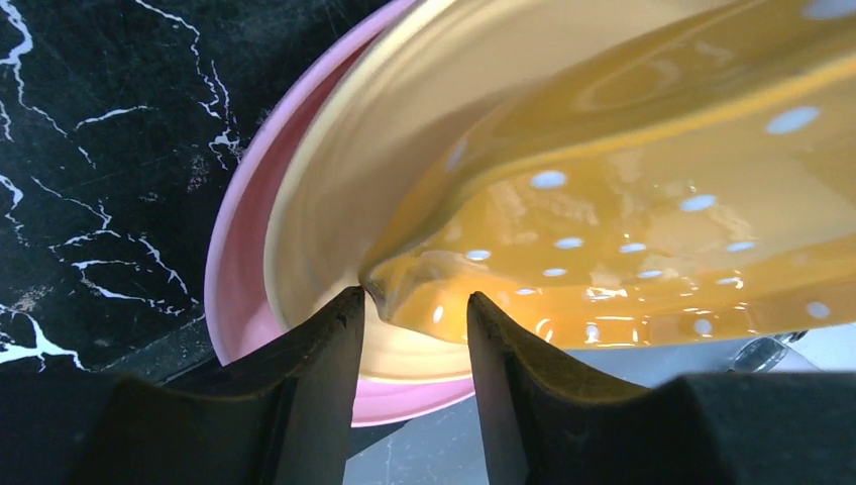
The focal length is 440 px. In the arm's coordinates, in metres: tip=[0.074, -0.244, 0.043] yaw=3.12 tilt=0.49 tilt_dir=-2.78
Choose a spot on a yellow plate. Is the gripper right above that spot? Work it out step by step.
Yellow plate: pixel (333, 202)
Spot straight below the gripper: (407, 289)
Error right in the picture ≈ -0.019 m
Error up in the picture ≈ 0.035 m
Picture right, in the arm's axes = (cos(yaw), sin(yaw)) = (cos(3.12), sin(3.12)) = (-1.000, 0.022)
Picture up, in the arm's axes = (-sin(yaw), cos(yaw)) = (-0.022, -1.000)
Move = error right × picture right + error up × picture up = -0.019 × (-1.000, 0.022) + 0.035 × (-0.022, -1.000) = (0.018, -0.035) m
Goal = tip + move = (0.074, -0.244) + (0.018, -0.035) = (0.092, -0.279) m
Distance to move = √(0.018² + (-0.035)²) = 0.039 m
Lined up (within 0.02 m)? 0.039 ≥ 0.02, so no
